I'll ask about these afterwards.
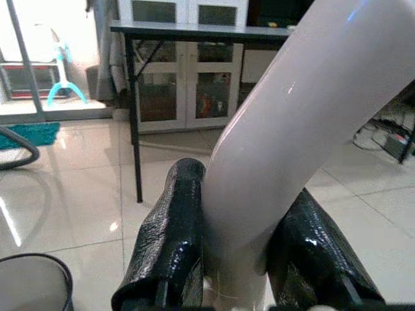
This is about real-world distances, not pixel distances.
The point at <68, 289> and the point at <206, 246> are 57.2 cm apart.
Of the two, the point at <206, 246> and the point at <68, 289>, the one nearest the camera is the point at <206, 246>.
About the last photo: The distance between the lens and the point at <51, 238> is 86.7 cm.
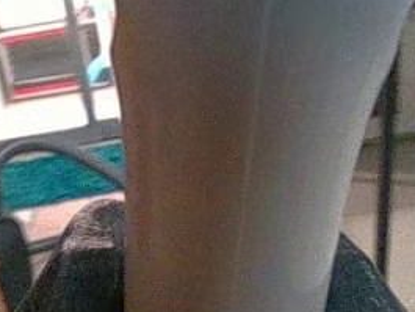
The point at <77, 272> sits 6.7 cm from the camera.
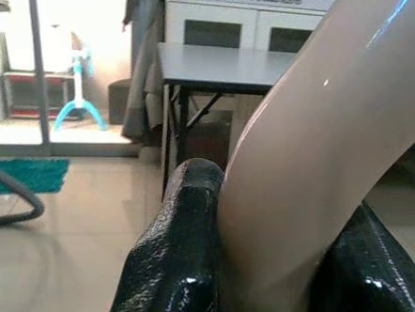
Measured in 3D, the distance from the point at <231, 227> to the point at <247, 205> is 0.5 cm.
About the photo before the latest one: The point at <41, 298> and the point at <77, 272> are 0.6 cm apart.
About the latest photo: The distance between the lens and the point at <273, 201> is 5.9 cm.
